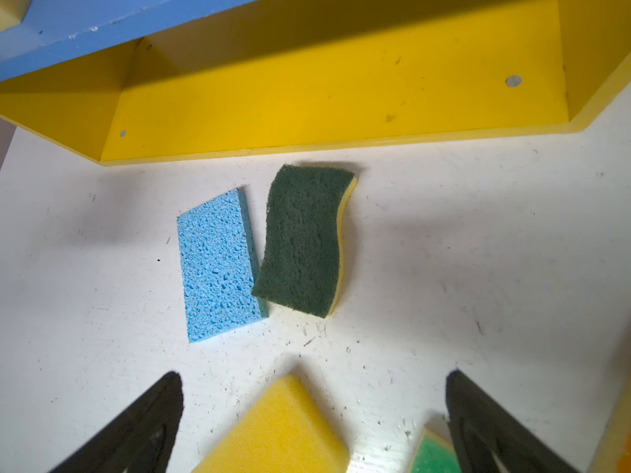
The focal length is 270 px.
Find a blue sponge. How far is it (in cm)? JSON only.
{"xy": [219, 261], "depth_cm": 24.4}
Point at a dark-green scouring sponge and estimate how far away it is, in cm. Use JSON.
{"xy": [298, 281], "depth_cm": 20.5}
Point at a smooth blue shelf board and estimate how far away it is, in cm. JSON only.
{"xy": [64, 30], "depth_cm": 17.1}
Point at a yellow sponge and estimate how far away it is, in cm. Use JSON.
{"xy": [282, 437], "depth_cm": 17.8}
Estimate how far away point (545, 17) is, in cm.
20.0
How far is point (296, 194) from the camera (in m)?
0.22
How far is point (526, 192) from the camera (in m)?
0.19
